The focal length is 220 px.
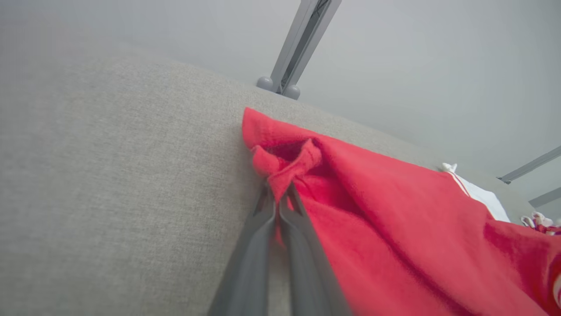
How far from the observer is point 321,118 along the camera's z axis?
29.0 centimetres

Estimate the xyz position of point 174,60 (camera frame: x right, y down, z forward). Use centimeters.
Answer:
(-12.2, -10.7, 25.1)

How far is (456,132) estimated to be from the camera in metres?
0.681

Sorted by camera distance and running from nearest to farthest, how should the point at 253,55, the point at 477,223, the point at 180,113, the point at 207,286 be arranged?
the point at 207,286
the point at 180,113
the point at 477,223
the point at 253,55

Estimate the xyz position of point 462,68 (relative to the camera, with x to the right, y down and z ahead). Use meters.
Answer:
(0.457, -0.210, 0.523)

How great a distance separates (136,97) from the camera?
18.6 centimetres

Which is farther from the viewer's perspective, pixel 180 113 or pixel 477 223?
pixel 477 223

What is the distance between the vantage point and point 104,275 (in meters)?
0.101

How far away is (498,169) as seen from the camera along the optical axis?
810 mm

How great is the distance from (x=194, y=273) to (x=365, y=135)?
267 mm

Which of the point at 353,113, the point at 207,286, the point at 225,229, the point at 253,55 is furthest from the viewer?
the point at 353,113

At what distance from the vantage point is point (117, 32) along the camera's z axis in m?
0.468

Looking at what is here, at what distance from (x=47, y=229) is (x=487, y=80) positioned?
32.46 inches

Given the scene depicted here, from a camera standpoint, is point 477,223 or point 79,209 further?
point 477,223

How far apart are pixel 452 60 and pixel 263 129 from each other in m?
0.592

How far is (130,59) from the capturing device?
222 millimetres

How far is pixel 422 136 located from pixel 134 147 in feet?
2.601

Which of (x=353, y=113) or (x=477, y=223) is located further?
(x=353, y=113)

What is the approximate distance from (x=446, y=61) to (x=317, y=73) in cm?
31.1

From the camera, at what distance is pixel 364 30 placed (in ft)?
1.552

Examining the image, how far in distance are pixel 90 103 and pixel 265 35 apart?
1.312 ft

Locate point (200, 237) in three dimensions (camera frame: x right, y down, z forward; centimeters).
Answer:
(-4.6, 5.0, 12.8)

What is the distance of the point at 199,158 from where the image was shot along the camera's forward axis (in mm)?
165
